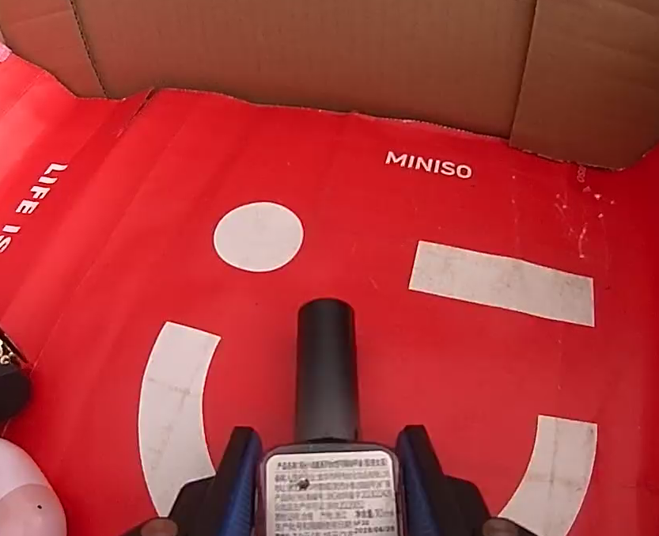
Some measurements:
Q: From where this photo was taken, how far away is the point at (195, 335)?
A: 0.15 metres
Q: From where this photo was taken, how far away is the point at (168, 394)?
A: 0.13 metres
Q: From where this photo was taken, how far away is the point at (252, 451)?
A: 0.11 metres
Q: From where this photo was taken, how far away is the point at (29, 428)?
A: 0.13 metres
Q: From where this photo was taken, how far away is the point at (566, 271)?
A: 0.16 metres
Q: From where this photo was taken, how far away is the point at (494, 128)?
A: 0.19 metres
